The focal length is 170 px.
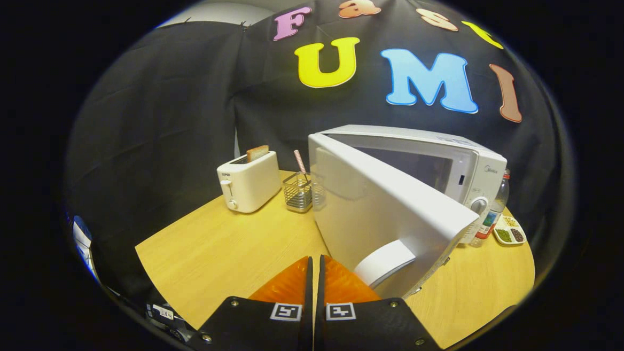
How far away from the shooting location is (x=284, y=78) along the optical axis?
711mm

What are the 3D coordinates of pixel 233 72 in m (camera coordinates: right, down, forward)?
(-0.478, -0.720, 0.797)

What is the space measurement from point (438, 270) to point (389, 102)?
0.615 metres

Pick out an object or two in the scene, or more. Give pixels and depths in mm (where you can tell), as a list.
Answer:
- wooden table (225, 251): 344 mm
- white toaster (248, 181): 486 mm
- bottle (492, 213)
- white microwave (454, 161): 233 mm
- small snack tray (509, 230)
- wire basket (299, 193)

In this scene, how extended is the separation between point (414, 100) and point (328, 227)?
1.870ft

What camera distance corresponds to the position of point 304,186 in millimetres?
499

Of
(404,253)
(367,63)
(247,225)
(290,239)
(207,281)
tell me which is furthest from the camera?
(367,63)

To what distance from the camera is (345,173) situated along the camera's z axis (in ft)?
0.647

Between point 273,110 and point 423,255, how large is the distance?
0.877 m

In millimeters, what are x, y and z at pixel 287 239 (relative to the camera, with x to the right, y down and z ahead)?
(-59, 172, 383)

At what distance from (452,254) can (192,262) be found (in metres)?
0.604

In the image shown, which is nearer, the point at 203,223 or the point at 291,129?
the point at 203,223

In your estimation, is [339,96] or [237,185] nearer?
[237,185]

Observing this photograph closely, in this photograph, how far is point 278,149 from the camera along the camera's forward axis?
0.873m

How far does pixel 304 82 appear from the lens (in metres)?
0.680

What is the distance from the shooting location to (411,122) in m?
0.533

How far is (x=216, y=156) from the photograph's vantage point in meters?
0.888

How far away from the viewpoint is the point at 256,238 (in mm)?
395
